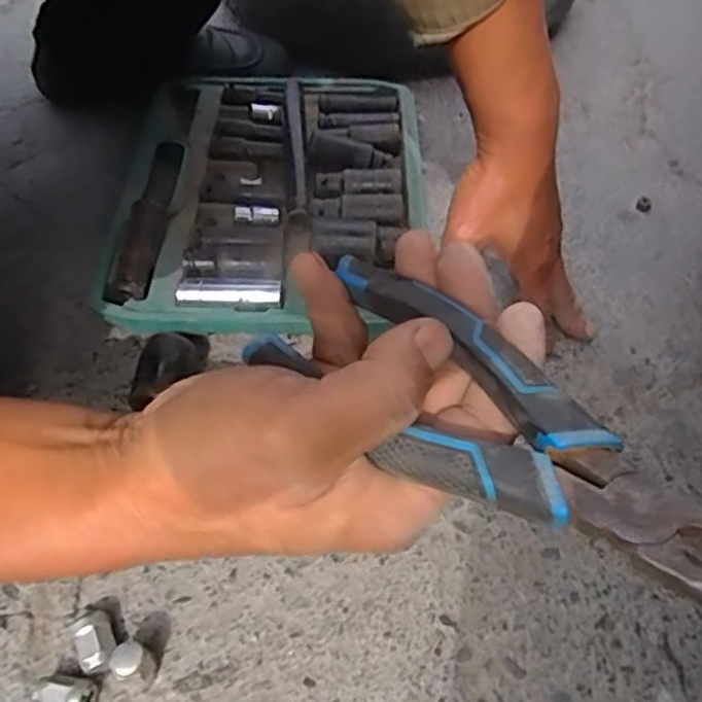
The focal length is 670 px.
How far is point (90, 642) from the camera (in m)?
0.371
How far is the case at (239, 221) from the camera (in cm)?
60.0
